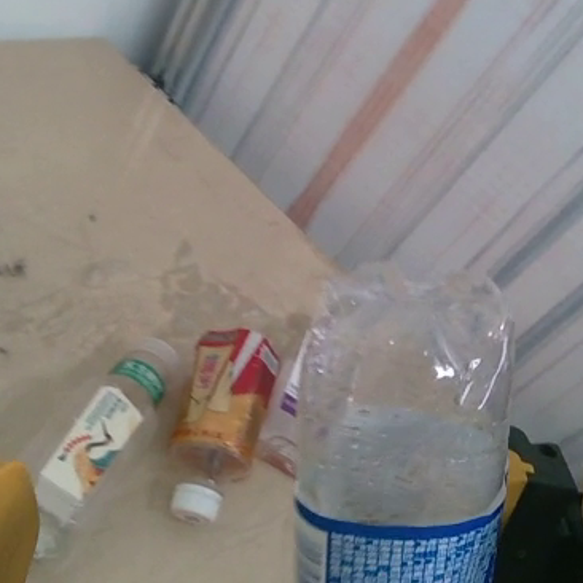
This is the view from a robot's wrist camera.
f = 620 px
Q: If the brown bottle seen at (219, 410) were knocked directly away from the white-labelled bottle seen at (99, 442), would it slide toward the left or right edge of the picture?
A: right
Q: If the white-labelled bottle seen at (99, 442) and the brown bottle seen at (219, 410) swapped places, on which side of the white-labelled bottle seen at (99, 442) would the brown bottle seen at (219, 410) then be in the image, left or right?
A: left
